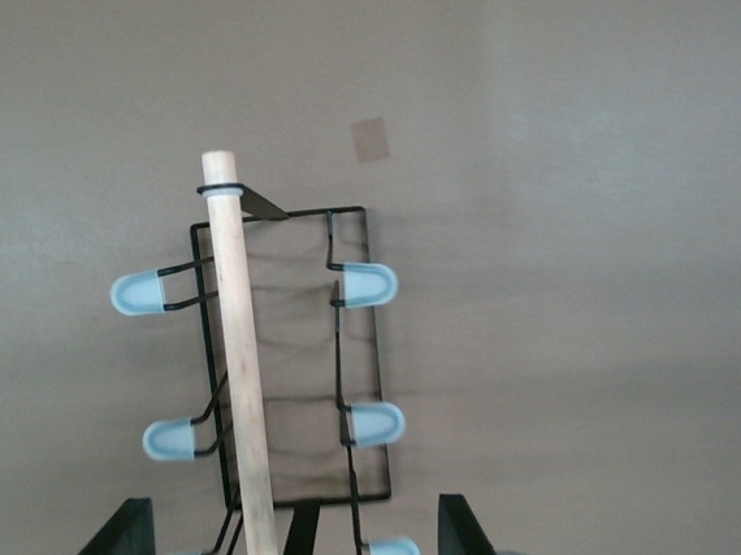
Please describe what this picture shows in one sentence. A black wire rack with light blue tips on its prongs and a pale wooden rod along it is seen against a plain greyish-beige surface.
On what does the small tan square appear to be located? On the plain greyish-beige surface
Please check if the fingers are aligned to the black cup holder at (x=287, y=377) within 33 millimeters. yes
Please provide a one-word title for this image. Rack
